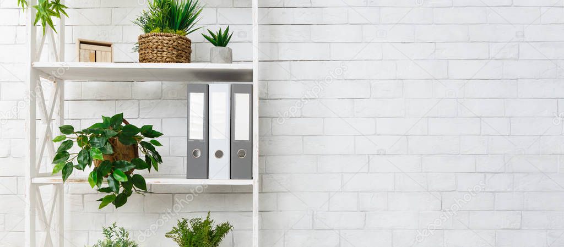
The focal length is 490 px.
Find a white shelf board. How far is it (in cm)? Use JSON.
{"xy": [146, 72], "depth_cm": 171.6}
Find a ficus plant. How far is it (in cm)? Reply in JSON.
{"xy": [108, 167], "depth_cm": 158.7}
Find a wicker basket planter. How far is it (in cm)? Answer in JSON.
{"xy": [164, 48], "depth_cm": 165.4}
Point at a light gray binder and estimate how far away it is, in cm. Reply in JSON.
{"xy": [242, 131], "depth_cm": 163.6}
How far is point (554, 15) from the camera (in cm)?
192.8
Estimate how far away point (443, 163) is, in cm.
190.6
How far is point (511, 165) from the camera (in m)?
1.907
